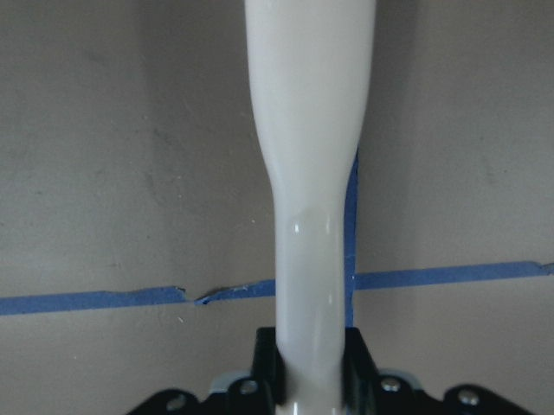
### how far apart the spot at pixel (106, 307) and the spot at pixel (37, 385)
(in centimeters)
Best guess: 6.4 cm.

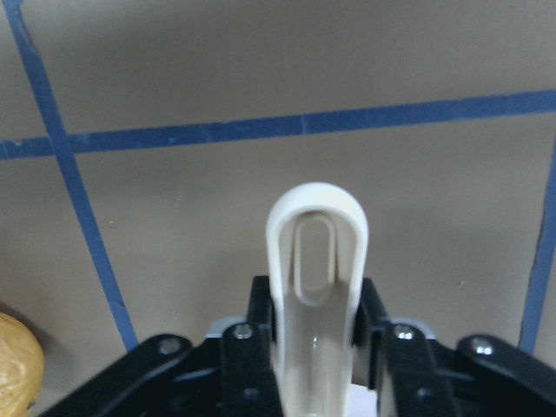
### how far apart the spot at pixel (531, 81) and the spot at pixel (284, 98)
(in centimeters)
Best guess: 11.3 cm.

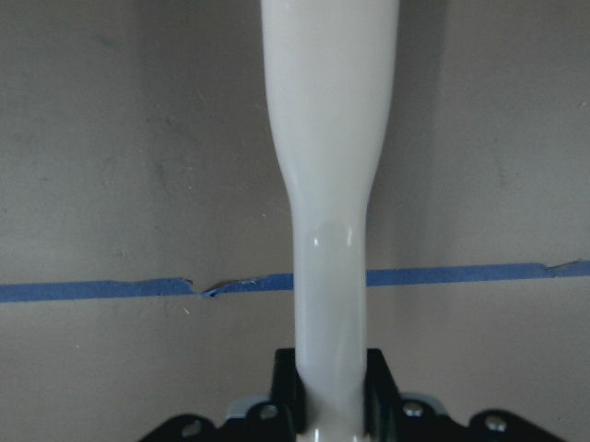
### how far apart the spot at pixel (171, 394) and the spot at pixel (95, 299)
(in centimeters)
Best guess: 7.2 cm.

